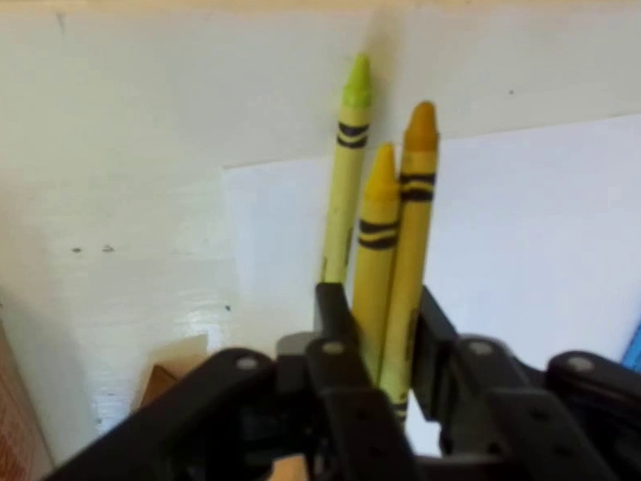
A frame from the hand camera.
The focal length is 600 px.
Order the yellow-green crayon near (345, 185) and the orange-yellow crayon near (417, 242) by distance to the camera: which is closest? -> The orange-yellow crayon.
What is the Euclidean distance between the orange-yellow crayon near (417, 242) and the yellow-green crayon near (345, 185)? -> 0.035 m.
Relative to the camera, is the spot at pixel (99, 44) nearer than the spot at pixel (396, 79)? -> Yes.
